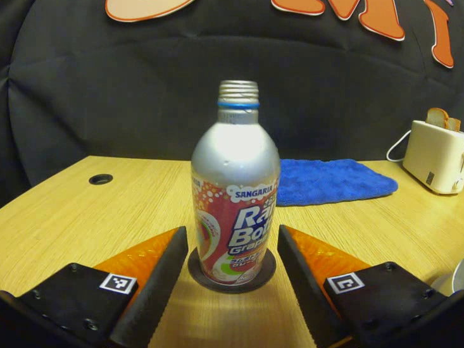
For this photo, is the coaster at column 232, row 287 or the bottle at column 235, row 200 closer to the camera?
the bottle
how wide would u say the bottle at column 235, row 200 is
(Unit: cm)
Looks like 5.1 cm.
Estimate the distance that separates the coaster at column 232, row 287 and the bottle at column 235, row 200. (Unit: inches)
approx 4.8 in
